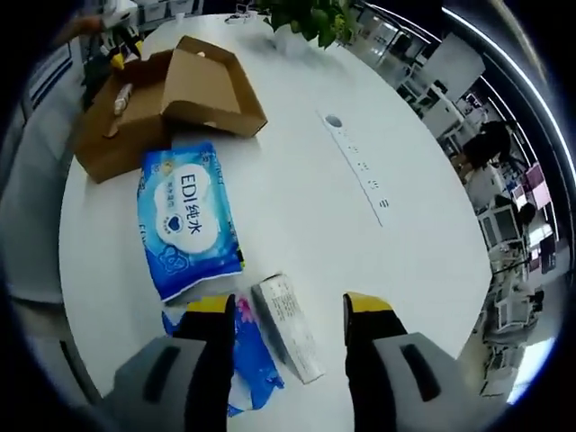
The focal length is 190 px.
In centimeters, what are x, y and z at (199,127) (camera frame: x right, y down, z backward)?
(-15.7, -15.0, -28.2)

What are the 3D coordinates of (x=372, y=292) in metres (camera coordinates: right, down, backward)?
(0.126, 0.122, -0.250)

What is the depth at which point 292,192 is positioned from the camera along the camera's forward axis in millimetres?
280

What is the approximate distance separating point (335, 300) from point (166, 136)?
326 millimetres

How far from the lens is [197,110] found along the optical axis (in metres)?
0.186

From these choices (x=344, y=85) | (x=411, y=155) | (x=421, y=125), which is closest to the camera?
(x=411, y=155)

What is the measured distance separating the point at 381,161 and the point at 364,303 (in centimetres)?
37.1

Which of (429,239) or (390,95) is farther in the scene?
(390,95)

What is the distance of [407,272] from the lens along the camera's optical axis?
0.282 meters

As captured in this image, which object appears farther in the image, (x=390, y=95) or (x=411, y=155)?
(x=390, y=95)

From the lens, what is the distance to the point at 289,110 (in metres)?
0.361

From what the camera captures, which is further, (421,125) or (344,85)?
(421,125)

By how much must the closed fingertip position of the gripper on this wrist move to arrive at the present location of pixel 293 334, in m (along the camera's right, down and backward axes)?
(-0.007, 0.055, -0.019)

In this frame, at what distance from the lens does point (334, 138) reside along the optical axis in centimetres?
36.1

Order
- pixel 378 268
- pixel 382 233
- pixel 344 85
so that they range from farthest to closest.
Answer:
pixel 344 85 → pixel 382 233 → pixel 378 268

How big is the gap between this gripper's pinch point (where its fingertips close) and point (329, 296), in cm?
12.6

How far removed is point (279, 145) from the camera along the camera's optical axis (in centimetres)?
31.1

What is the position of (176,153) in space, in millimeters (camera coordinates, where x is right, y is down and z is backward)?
(-148, -78, -210)

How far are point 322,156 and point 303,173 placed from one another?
61mm

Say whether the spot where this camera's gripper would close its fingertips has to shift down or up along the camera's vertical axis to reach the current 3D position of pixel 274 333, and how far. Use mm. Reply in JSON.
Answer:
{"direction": "down", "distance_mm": 90}

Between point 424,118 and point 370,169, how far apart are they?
2853 millimetres

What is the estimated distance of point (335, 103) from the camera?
1.397 ft

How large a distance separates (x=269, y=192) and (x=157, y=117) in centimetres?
18.9

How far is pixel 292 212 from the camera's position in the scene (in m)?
0.266

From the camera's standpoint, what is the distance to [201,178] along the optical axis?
0.210 m

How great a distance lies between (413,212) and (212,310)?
408 millimetres

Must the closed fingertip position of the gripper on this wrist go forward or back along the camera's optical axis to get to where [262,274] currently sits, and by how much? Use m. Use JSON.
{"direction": "forward", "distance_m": 0.095}
